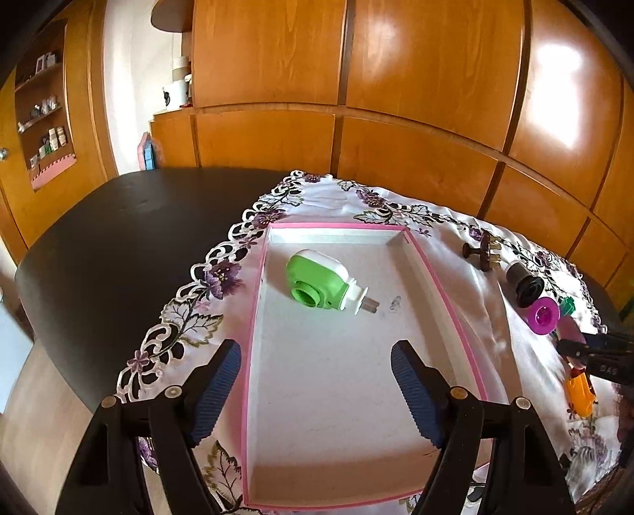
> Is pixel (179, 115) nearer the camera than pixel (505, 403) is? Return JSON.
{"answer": false}
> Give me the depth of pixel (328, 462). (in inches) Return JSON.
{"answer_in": 5.6}
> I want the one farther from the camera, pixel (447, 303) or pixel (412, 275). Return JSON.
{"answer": "pixel (412, 275)"}
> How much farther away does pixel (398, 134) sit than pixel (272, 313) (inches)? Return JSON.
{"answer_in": 7.7}
